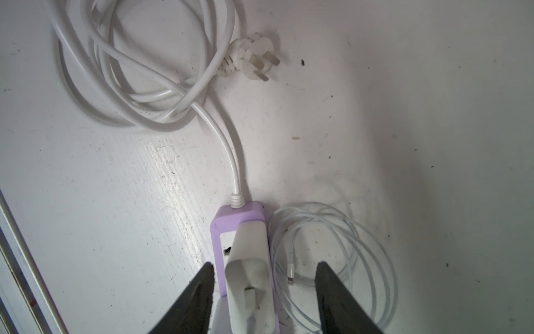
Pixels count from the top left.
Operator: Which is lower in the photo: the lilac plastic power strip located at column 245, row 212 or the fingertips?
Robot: the fingertips
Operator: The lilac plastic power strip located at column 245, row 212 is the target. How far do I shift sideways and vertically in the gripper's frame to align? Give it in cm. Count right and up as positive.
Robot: (-1.7, -2.6)
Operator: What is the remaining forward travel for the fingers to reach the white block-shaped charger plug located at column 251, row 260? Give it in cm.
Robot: 1.2
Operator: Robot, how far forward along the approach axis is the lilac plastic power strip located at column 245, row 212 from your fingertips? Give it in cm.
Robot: 7.2
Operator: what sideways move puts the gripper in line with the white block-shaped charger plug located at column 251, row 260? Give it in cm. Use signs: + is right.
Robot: -0.8
